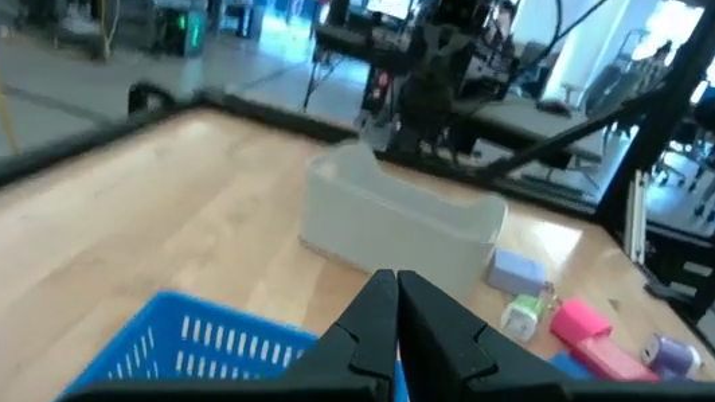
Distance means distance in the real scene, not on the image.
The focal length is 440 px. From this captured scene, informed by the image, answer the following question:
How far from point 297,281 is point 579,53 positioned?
4215 mm

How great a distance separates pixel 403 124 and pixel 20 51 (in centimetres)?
372.0

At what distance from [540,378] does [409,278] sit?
4.4cm

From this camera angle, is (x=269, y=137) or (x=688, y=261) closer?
(x=269, y=137)

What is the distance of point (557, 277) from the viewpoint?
1.777 ft

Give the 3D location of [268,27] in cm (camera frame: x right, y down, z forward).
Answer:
(-92.5, -179.1, 450.5)

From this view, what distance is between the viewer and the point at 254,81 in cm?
379.6

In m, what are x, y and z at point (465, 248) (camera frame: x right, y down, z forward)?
(0.096, 0.042, 0.386)

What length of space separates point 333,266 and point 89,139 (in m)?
0.343

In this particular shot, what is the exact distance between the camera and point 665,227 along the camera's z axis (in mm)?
807

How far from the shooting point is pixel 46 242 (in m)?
0.359

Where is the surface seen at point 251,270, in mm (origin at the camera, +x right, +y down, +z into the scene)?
(-97, 64, 399)

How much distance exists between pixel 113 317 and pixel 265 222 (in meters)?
0.198

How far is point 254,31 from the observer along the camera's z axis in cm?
452.1

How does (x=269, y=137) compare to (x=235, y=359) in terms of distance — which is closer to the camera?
(x=235, y=359)

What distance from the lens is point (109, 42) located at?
3468 mm

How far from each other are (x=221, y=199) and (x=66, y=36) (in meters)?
3.774

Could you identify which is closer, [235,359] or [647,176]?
[235,359]

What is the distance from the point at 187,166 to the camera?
1.825ft

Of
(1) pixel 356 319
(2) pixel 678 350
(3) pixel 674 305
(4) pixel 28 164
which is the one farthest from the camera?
(3) pixel 674 305

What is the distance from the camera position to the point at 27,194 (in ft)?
1.358

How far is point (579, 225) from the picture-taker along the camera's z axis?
73.7 cm

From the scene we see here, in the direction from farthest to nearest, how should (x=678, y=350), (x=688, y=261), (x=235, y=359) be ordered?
1. (x=688, y=261)
2. (x=678, y=350)
3. (x=235, y=359)
